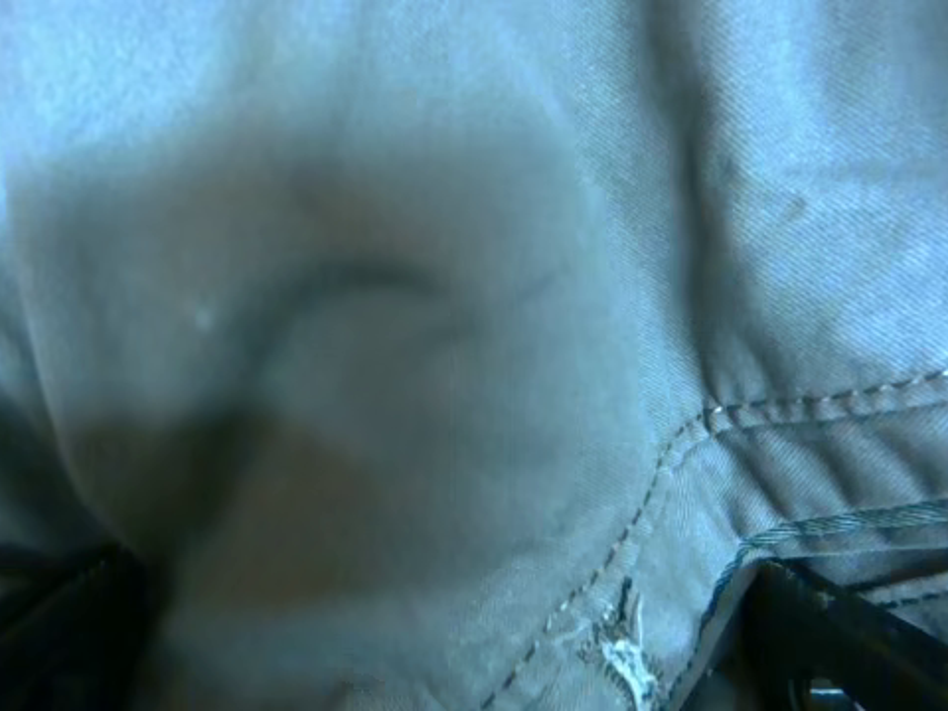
Image up/down needed from the gripper's centerline for the wrinkled grey cloth @ (x=459, y=313) = up
